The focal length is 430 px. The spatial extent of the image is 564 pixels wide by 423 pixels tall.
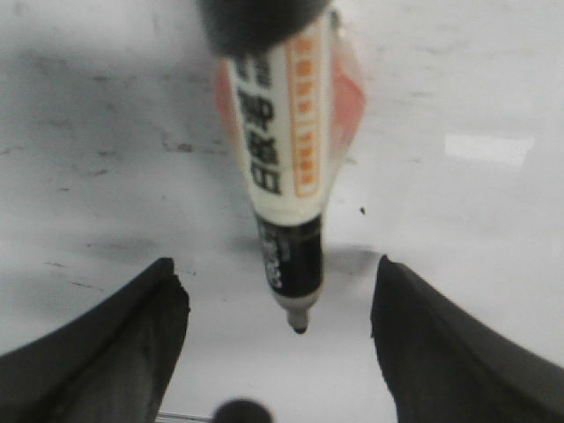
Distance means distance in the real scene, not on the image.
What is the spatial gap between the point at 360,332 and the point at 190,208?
0.093 m

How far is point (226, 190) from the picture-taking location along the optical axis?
0.123 metres

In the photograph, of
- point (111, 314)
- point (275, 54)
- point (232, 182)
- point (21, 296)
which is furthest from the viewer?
point (21, 296)

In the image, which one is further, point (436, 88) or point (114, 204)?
point (114, 204)

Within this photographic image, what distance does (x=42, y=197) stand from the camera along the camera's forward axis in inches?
5.30

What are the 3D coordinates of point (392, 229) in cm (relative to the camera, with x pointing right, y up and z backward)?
(3.3, -1.1, -12.9)

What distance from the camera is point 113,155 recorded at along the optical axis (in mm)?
117

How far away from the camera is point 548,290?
142mm

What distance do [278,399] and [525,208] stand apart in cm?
19.0

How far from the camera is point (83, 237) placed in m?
0.149

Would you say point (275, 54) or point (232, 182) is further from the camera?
point (232, 182)

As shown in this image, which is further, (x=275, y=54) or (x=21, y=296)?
(x=21, y=296)

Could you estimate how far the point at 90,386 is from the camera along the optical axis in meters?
0.067

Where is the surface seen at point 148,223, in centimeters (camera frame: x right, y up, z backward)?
(-4.3, -1.0, -13.9)

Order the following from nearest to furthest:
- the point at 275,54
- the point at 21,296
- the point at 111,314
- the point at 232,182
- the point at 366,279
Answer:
the point at 275,54 < the point at 111,314 < the point at 232,182 < the point at 366,279 < the point at 21,296

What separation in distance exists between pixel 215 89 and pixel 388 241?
7.1 cm

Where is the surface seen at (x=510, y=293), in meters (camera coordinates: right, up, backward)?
(0.076, -0.034, -0.146)

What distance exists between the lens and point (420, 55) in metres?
0.087

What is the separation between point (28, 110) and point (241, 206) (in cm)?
6.0

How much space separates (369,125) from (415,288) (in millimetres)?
38

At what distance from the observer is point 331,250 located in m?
0.140

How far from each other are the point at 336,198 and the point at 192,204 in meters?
0.043

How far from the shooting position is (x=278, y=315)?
176 millimetres
